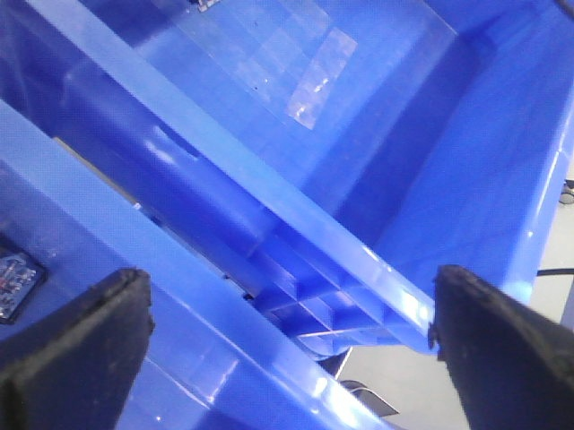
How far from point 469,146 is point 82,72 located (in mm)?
294

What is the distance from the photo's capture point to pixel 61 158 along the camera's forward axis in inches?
5.58

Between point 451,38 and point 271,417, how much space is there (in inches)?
17.93

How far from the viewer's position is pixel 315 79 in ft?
1.34

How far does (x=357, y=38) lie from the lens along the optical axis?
448mm

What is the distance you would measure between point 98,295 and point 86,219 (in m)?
0.06

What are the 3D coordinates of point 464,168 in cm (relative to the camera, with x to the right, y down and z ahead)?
(13.3, -2.0, 33.4)

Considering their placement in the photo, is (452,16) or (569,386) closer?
(569,386)

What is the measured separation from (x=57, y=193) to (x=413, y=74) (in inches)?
15.58

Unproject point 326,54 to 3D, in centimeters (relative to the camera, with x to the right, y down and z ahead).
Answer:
(3.7, -13.6, 42.5)

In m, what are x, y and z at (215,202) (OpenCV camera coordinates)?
(-0.029, 0.003, 0.178)

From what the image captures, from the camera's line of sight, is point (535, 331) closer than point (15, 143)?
Yes

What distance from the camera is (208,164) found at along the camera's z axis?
0.17m

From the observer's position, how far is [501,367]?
81 millimetres

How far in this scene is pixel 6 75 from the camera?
242mm

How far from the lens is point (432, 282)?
9.86 inches

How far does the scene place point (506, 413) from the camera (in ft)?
0.26

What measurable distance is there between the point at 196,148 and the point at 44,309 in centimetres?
16.3

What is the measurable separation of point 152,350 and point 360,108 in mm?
274

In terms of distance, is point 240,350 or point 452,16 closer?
point 240,350

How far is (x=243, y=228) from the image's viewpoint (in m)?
0.18

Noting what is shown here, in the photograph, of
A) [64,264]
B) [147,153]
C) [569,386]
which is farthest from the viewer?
[64,264]

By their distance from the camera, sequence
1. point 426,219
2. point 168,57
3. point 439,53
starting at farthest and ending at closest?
1. point 439,53
2. point 168,57
3. point 426,219
